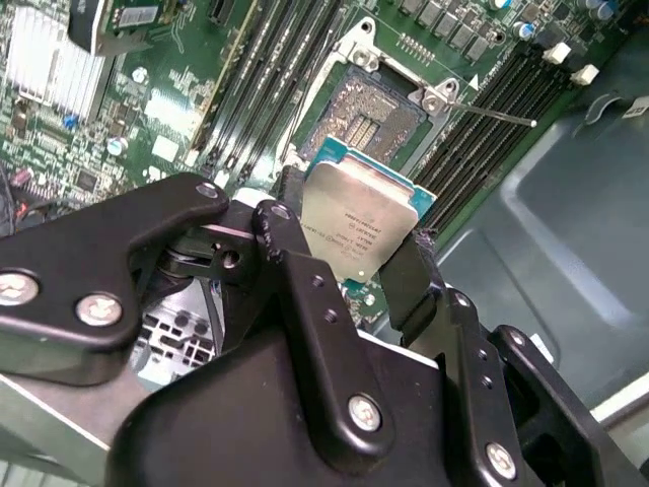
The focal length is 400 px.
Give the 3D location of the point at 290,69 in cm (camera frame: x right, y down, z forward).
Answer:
(-1.7, -9.2, 21.3)

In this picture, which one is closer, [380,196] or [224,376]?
[224,376]

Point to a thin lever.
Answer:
[491, 113]

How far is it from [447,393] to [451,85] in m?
0.18

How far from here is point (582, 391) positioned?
145 mm

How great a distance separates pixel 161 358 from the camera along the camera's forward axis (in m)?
0.23

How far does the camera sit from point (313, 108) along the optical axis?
0.22 metres

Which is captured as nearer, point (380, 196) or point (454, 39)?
point (380, 196)

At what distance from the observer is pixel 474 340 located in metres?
0.10

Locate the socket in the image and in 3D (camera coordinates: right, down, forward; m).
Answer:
[371, 113], at (0.027, -0.072, 0.225)

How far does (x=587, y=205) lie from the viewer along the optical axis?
187 millimetres

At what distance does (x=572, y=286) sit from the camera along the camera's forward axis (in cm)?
17.2

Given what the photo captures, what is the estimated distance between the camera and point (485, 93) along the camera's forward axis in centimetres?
21.9

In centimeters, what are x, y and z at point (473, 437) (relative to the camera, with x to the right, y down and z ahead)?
(2.6, 3.4, 6.9)

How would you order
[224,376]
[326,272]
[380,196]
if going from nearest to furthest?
[224,376] → [326,272] → [380,196]

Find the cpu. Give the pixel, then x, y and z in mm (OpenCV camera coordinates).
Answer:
[360, 228], at (14, -5, 147)

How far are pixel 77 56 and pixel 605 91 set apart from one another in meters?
0.27

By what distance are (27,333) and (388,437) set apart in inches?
2.08

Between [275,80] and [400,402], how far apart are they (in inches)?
7.34

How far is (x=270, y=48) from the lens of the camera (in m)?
0.21
